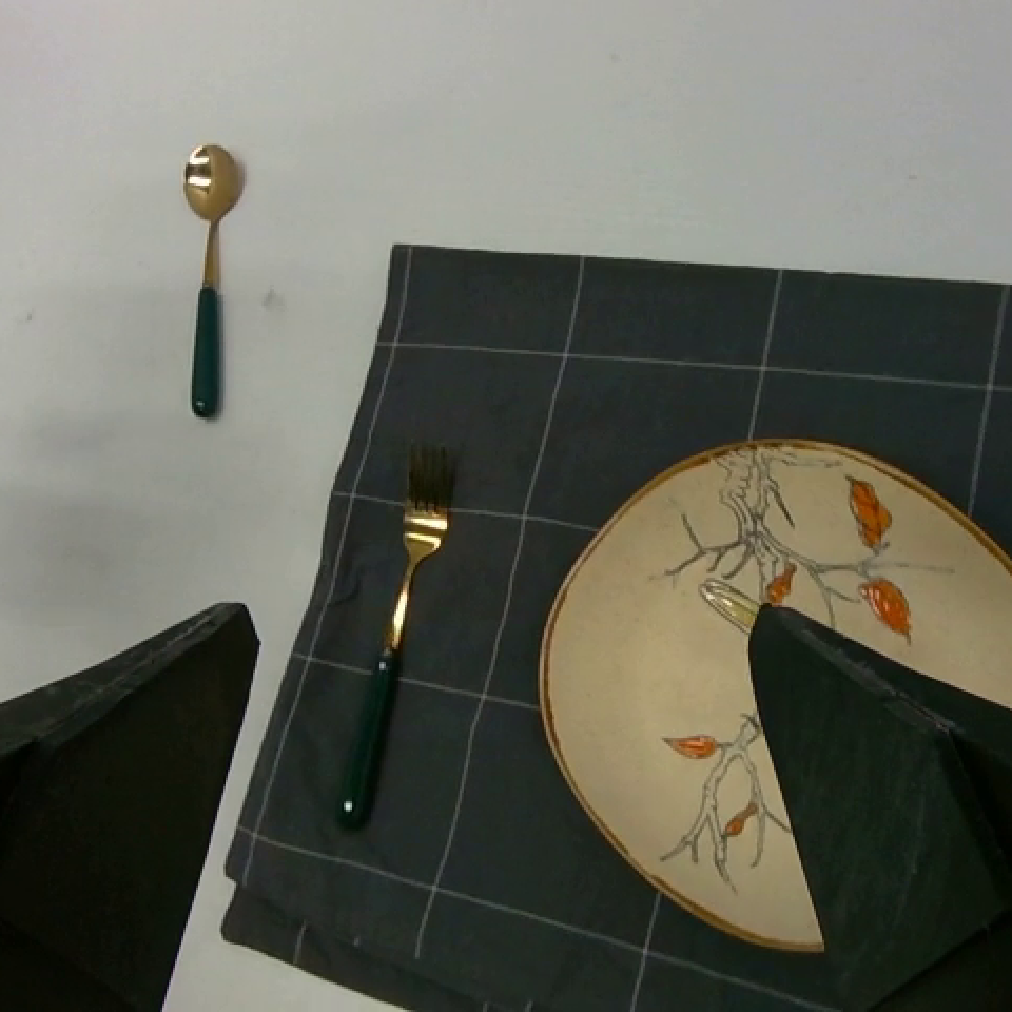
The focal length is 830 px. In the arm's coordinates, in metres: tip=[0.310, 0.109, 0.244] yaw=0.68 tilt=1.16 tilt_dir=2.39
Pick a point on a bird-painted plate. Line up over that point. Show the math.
Bird-painted plate: pixel (814, 528)
Going straight down, the gripper lands at: (662, 694)
Gap right in the picture: about 0.069 m
Gap up in the picture: about 0.069 m
Picture right, in the arm's axes = (cos(yaw), sin(yaw)) = (cos(0.68), sin(0.68)) = (0.778, 0.629)
Picture up, in the arm's axes = (-sin(yaw), cos(yaw)) = (-0.629, 0.778)
Move = gap right * picture right + gap up * picture up = 0.069 * (0.778, 0.629) + 0.069 * (-0.629, 0.778) = (0.010, 0.097) m
Goal = tip + move = (0.310, 0.109) + (0.010, 0.097) = (0.320, 0.206) m
Length of the move = sqrt(0.010^2 + 0.097^2) = 0.098 m
Lined up already (within 0.02 m)? 0.098 >= 0.02, so no
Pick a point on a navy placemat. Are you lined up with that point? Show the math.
Navy placemat: pixel (572, 374)
Going straight down, the gripper lands at: (662, 694)
Gap right in the picture: about -0.037 m
Gap up in the picture: about 0.159 m
Picture right, in the arm's axes = (cos(yaw), sin(yaw)) = (cos(0.68), sin(0.68)) = (0.778, 0.629)
Picture up, in the arm's axes = (-sin(yaw), cos(yaw)) = (-0.629, 0.778)
Move = gap right * picture right + gap up * picture up = -0.037 * (0.778, 0.629) + 0.159 * (-0.629, 0.778) = (-0.129, 0.100) m
Goal = tip + move = (0.310, 0.109) + (-0.129, 0.100) = (0.181, 0.209) m
Length of the move = sqrt((-0.129)^2 + 0.100^2) = 0.163 m
Lined up (within 0.02 m)? 0.163 >= 0.02, so no
